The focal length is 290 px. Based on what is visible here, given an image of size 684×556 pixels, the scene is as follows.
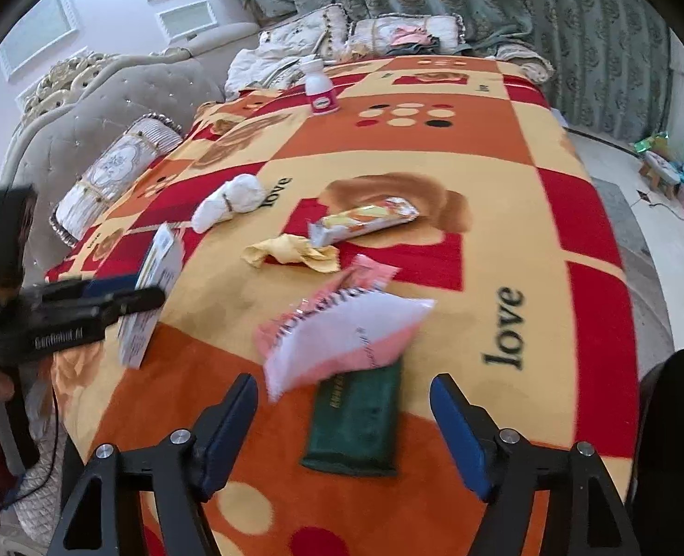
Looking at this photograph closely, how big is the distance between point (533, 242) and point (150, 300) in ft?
0.96

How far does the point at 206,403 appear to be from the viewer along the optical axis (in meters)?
0.17

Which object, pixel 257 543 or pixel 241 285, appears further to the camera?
pixel 241 285

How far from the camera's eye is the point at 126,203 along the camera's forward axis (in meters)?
0.65

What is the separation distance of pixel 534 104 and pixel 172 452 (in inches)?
24.39

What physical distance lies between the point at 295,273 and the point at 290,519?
172mm

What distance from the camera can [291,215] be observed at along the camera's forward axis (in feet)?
0.90

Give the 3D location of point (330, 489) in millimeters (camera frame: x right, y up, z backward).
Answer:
(-6, -109, -119)

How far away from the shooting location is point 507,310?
0.16 m

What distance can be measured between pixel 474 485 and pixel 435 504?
6.6cm

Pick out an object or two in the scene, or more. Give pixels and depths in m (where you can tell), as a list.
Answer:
- white tissue wad (229,203): 0.286 m
- pink-and-white wrapper (342,332): 0.133 m
- snack bar wrapper (363,221): 0.218 m
- black bin (672,439)
- pink label (321,91): 0.423 m
- dark green packet (356,425): 0.129 m

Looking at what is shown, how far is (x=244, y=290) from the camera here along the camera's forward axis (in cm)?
22.4

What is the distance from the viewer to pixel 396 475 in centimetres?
11.5

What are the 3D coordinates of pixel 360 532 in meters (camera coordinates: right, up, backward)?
(0.010, -0.125, -0.100)

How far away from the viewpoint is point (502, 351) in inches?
5.62

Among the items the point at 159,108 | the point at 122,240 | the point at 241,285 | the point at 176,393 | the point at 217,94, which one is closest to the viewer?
the point at 176,393

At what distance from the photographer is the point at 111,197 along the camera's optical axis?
74.3cm

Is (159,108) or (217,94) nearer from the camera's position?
(159,108)
